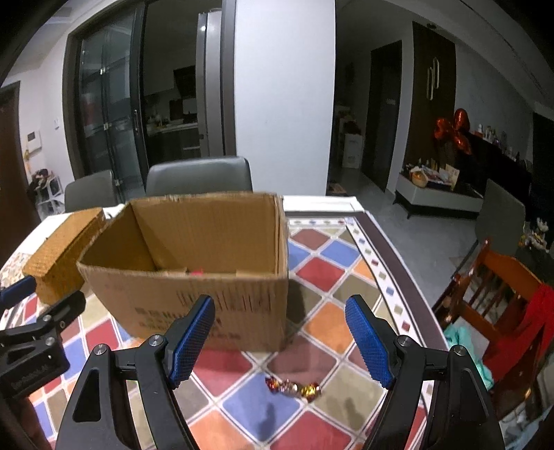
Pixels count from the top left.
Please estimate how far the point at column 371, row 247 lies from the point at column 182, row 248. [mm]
They're about 365 mm apart.
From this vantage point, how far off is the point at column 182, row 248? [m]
Approximately 0.31 m.
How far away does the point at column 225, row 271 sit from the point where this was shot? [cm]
I'd say 35 cm.
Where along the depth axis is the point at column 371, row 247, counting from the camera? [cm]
Somewhere near 43 cm.
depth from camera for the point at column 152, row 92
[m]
About 2.40 m.
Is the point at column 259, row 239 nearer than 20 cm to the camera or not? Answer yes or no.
no
